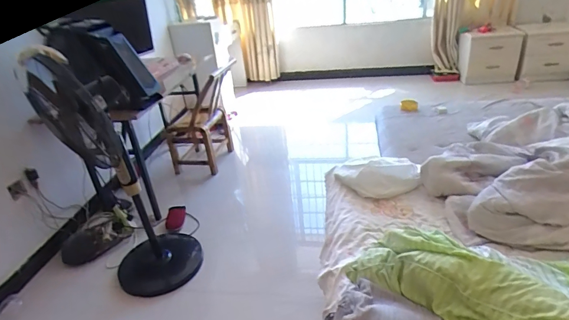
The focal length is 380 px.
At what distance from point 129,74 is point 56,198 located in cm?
80.0

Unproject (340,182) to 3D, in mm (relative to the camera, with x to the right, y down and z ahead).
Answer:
(214, 84, 1454)

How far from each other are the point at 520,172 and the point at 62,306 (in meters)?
1.95

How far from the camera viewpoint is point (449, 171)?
1.37 metres

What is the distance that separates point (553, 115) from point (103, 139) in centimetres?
183.3

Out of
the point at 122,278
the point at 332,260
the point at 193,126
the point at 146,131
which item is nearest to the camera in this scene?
the point at 332,260

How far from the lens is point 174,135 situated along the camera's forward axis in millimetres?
2447

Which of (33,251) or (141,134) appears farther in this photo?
(141,134)

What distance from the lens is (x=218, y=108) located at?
2.54m

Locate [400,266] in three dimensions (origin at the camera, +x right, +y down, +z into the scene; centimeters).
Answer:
(30.1, 27.6, 99.3)

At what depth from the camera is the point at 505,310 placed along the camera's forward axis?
825 mm

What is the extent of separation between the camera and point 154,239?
2.04 metres

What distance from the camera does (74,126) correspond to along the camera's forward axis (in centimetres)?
138.5

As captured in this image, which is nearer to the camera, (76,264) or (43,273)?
(43,273)

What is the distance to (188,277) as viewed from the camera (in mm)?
1846

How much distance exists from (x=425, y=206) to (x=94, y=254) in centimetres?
169.6

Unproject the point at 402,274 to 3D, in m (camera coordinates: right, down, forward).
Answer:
(0.305, 0.295, 0.988)

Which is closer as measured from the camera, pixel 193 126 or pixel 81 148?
pixel 81 148

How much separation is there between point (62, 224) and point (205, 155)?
99.7 centimetres

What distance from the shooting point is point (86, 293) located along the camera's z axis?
1787 mm

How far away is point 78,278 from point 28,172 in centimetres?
56.2

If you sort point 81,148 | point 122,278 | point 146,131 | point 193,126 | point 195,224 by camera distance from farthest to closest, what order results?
point 146,131
point 193,126
point 195,224
point 122,278
point 81,148

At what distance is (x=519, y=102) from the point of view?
2.33 meters
